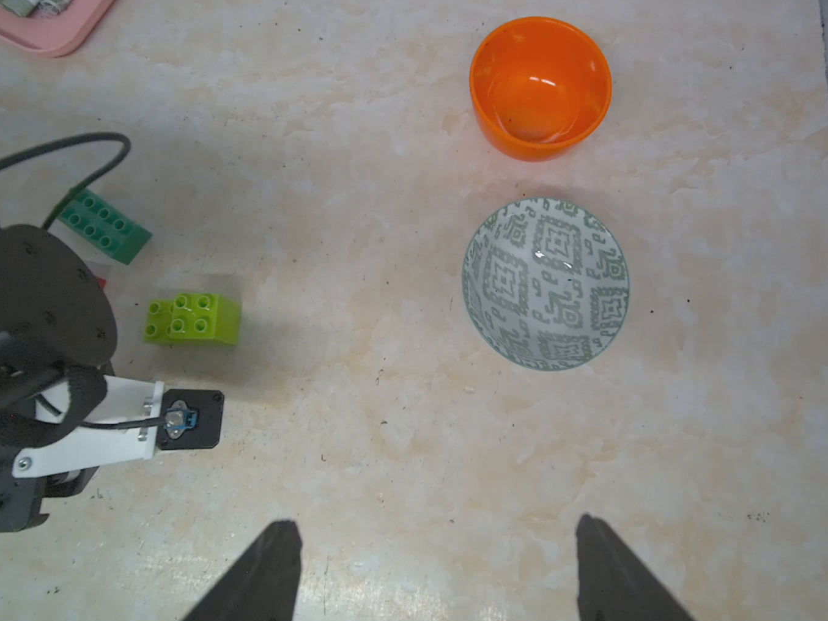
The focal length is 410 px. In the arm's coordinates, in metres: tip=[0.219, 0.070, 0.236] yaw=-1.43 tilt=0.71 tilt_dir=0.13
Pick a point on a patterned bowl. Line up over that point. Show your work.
Patterned bowl: at (543, 276)
Where the gripper would land: (440, 443)
Error right in the picture ~ 0.079 m
Error up in the picture ~ 0.117 m
Picture right, in the arm's axes = (cos(yaw), sin(yaw)) = (cos(-1.43), sin(-1.43)) = (0.140, -0.990)
Picture up, in the arm's axes = (-sin(yaw), cos(yaw)) = (0.990, 0.140)
Move = error right * picture right + error up * picture up = 0.079 * (0.140, -0.990) + 0.117 * (0.990, 0.140) = (0.127, -0.062) m
New position = tip + move = (0.219, 0.070) + (0.127, -0.062) = (0.346, 0.008) m
Distance to move = sqrt(0.127**2 + (-0.062)**2) = 0.141 m
Lined up before moving (within 0.02 m)? 0.141 >= 0.02, so no
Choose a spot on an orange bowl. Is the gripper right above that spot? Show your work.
Orange bowl: at (540, 75)
Where the gripper would land: (440, 443)
Error right in the picture ~ 0.081 m
Error up in the picture ~ 0.275 m
Picture right, in the arm's axes = (cos(yaw), sin(yaw)) = (cos(-1.43), sin(-1.43)) = (0.140, -0.990)
Picture up, in the arm's axes = (-sin(yaw), cos(yaw)) = (0.990, 0.140)
Move = error right * picture right + error up * picture up = 0.081 * (0.140, -0.990) + 0.275 * (0.990, 0.140) = (0.284, -0.042) m
New position = tip + move = (0.219, 0.070) + (0.284, -0.042) = (0.503, 0.028) m
Distance to move = sqrt(0.284**2 + (-0.042)**2) = 0.287 m
Lined up (within 0.02 m)? 0.287 >= 0.02, so no
